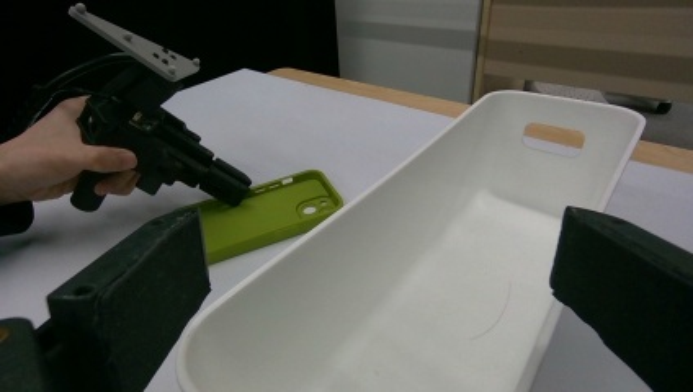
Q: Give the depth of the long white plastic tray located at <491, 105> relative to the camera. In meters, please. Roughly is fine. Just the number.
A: 0.27
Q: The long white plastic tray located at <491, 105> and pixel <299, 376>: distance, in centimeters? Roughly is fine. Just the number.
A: 23
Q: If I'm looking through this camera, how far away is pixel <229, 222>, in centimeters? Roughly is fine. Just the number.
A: 32
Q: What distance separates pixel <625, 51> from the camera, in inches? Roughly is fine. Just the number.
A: 44
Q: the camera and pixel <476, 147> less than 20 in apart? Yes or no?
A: yes
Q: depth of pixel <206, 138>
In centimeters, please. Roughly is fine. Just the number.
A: 47
